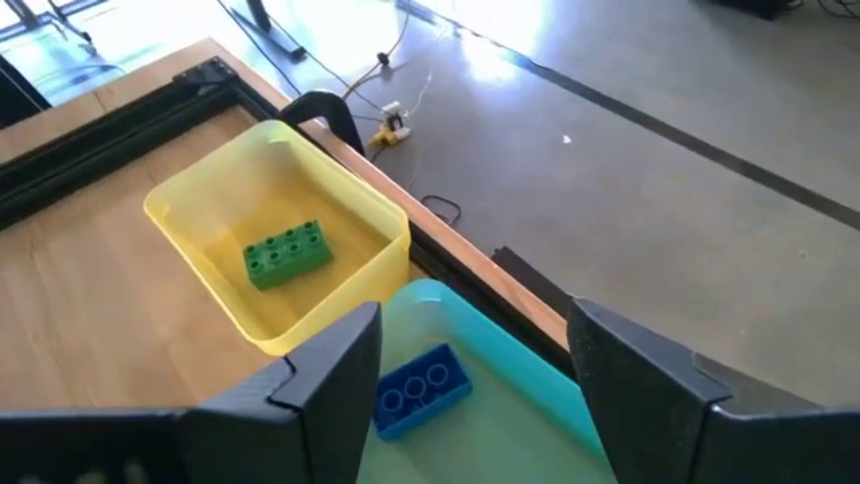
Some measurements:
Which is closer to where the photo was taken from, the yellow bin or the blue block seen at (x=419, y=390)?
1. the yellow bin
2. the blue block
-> 2
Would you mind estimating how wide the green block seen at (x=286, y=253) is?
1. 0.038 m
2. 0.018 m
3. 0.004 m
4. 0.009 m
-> 1
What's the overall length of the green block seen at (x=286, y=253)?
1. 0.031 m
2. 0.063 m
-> 2
